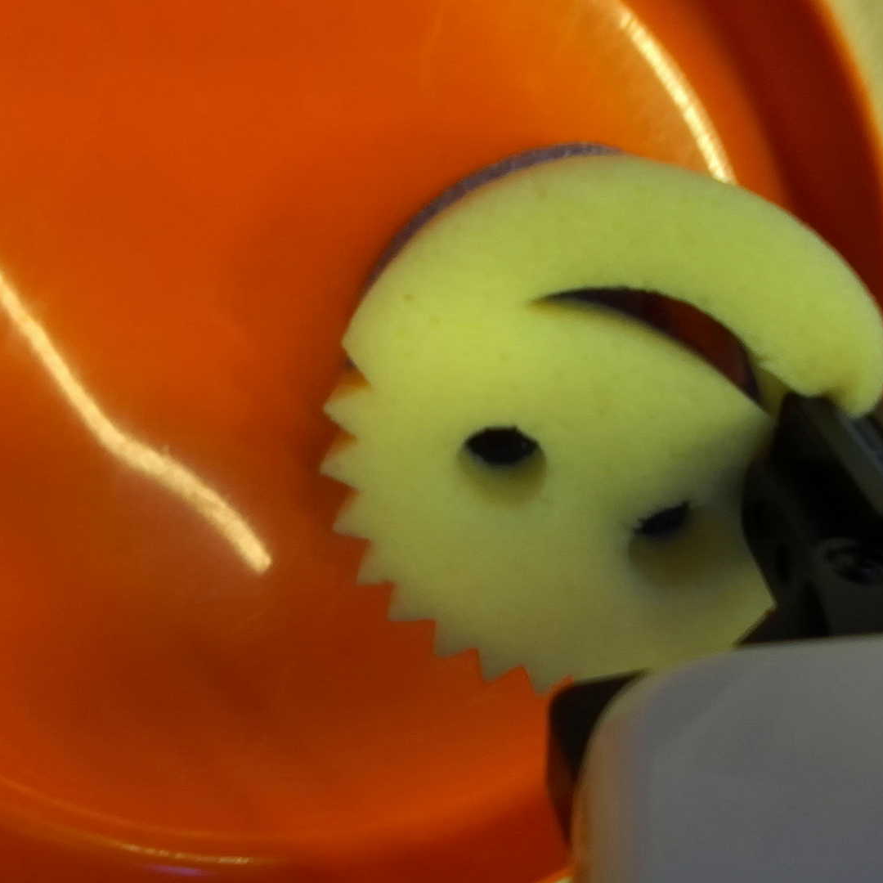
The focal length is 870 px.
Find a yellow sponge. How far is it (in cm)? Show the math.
Position in the image: (582, 393)
Edges: (461, 651), (711, 178)
Size in pixels = √((711 - 461)² + (651 - 178)²) = 535 px
Real size ≈ 9.8 cm
Distance = focal length × real size / size in pixels = 870 × 9.8 / 535 = 15.9 cm
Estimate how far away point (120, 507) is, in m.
0.19
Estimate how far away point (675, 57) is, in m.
0.17
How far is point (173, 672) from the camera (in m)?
0.20
